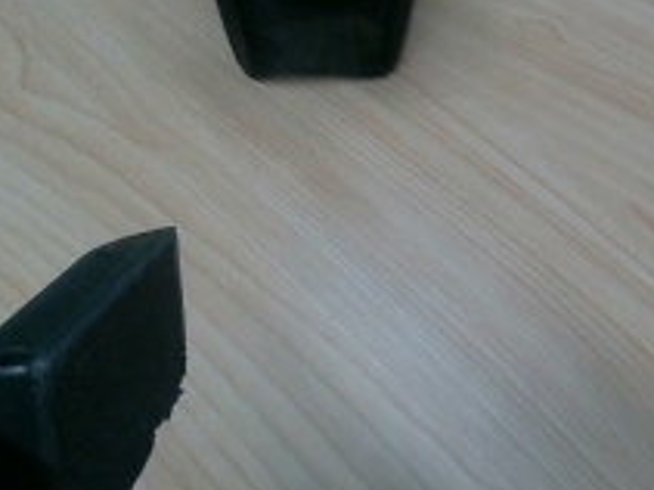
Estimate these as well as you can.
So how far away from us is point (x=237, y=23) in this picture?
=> 9.0 inches
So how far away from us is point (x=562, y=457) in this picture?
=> 6.0 inches
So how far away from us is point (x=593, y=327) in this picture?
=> 6.9 inches
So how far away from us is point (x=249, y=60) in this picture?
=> 9.4 inches
